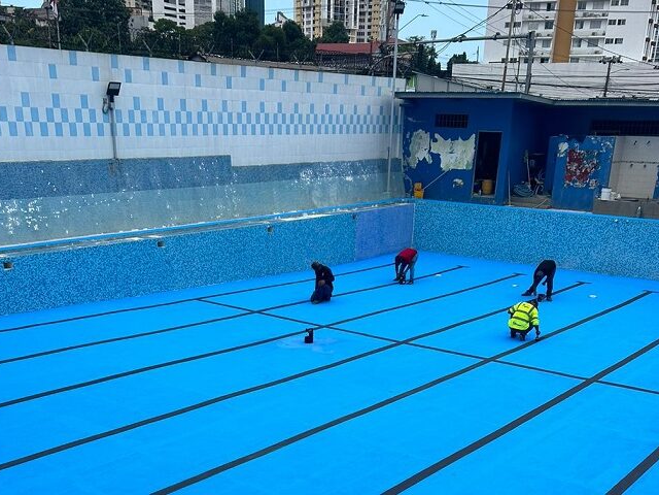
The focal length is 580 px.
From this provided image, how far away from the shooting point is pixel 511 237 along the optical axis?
1516cm

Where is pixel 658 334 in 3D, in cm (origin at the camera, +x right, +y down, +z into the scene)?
(534, 141, 944)

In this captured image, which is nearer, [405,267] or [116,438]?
[116,438]

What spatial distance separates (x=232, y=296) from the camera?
11.2 m

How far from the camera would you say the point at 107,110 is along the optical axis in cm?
1096

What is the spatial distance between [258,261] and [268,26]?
3638 cm

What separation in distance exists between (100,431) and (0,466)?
925mm

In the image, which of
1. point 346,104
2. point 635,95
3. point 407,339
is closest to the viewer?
point 407,339

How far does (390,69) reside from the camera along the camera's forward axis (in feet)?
96.4

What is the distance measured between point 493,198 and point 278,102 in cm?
667

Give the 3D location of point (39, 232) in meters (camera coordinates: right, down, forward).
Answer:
(-5.12, -0.26, 10.11)

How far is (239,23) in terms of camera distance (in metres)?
42.0

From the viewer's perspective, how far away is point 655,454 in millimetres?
5659

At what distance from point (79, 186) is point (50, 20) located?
25.6 meters

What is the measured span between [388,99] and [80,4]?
4084 centimetres

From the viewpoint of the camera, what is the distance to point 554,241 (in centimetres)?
1462

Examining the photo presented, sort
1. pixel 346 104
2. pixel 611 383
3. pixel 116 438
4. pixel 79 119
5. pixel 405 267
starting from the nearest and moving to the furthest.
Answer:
pixel 116 438 < pixel 611 383 < pixel 79 119 < pixel 405 267 < pixel 346 104

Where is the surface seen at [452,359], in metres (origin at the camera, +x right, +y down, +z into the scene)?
(1.73, 1.57, 8.12)

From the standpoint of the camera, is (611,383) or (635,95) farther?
(635,95)

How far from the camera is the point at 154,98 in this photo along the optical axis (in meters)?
11.7

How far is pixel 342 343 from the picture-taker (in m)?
8.62

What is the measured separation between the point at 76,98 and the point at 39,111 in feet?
2.41

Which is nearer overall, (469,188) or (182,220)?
(182,220)
